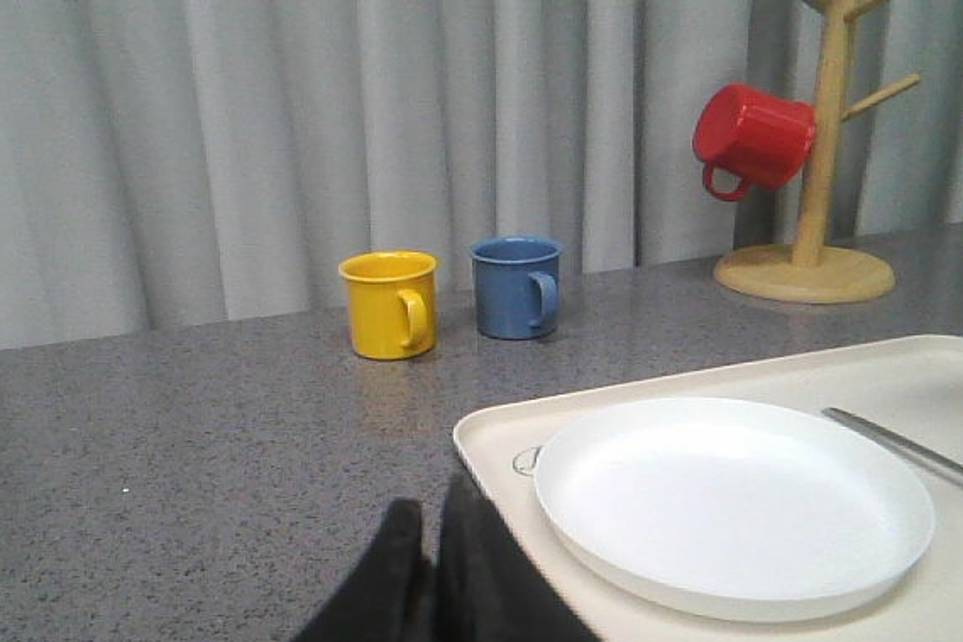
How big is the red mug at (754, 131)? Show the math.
Physical span ≈ 8.8 cm
Endpoints: (735, 199), (766, 94)
Span in the image = √((766 − 735)² + (199 − 94)²) = 109 px
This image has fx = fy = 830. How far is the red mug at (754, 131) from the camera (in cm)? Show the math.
Distance from the camera = focal length × physical span / span in the image = 830 × 8.8 / 109 = 67.0 cm
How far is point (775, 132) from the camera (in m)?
0.67
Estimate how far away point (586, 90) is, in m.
0.78
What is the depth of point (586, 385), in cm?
57.9
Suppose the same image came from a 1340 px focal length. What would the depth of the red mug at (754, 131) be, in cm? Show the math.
Distance from the camera = focal length × physical span / span in the image = 1340 × 8.8 / 109 = 108.2 cm
